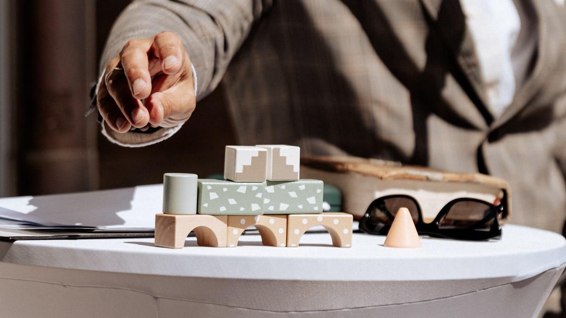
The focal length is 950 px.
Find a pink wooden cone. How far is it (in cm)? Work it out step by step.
Position in the image: (403, 232)
Endpoints: (402, 247), (403, 207)
Span in pixels = √((403 - 402)² + (247 - 207)²) = 40 px
Physical span ≈ 3.5 cm
Depth = focal length × physical span / span in pixels = 950 × 3.5 / 40 = 83.1 cm
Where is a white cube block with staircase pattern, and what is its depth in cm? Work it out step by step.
Position in the image: (245, 163)
Endpoints: (224, 162), (266, 165)
Span in pixels = √((266 - 224)² + (165 - 162)²) = 42 px
Physical span ≈ 3.6 cm
Depth = focal length × physical span / span in pixels = 950 × 3.6 / 42 = 81.4 cm
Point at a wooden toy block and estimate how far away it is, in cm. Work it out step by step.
Position in the image: (187, 224)
Endpoints: (155, 230), (226, 230)
Span in pixels = 226 - 155 = 71 px
Physical span ≈ 5.9 cm
Depth = focal length × physical span / span in pixels = 950 × 5.9 / 71 = 78.9 cm
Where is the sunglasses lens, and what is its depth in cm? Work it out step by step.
Position in the image: (469, 216)
Endpoints: (440, 220), (495, 213)
Span in pixels = √((495 - 440)² + (220 - 213)²) = 55 px
Physical span ≈ 5.4 cm
Depth = focal length × physical span / span in pixels = 950 × 5.4 / 55 = 93.3 cm
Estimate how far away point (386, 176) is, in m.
1.001
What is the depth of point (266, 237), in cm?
82.5
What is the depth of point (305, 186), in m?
0.822
